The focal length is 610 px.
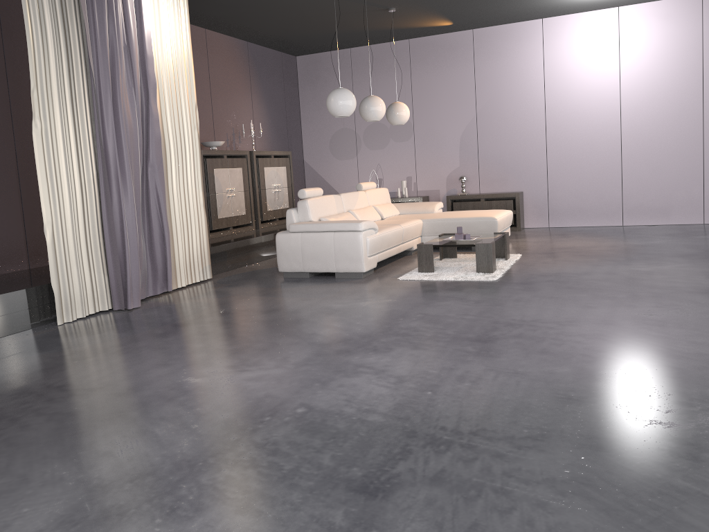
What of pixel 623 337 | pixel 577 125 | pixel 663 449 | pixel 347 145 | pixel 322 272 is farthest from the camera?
pixel 347 145

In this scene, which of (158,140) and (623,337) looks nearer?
(623,337)

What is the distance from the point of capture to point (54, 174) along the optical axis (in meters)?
4.52

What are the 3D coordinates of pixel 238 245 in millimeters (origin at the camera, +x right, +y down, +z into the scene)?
(-1314, 112, 6950)

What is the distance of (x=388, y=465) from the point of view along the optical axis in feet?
6.75

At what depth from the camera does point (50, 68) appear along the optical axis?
453 cm

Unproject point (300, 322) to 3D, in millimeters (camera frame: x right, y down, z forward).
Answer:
(-369, 589, 4165)

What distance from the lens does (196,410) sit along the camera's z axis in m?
2.67

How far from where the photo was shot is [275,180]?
888 centimetres

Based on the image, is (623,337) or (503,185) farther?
(503,185)

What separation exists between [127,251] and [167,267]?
0.52 m

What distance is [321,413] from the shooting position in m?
2.54

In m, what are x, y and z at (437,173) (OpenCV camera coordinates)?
(1.31, -0.97, 9.62)

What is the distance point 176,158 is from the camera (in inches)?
228

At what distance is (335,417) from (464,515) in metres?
0.86

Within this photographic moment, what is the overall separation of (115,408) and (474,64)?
780 cm

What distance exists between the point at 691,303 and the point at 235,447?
3.18 m

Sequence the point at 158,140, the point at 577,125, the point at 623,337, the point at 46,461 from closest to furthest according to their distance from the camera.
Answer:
the point at 46,461, the point at 623,337, the point at 158,140, the point at 577,125

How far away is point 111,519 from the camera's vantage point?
1837 mm

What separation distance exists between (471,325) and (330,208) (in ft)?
9.96

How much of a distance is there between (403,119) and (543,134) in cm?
245

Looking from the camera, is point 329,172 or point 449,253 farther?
point 329,172

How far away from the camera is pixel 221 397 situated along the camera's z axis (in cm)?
282
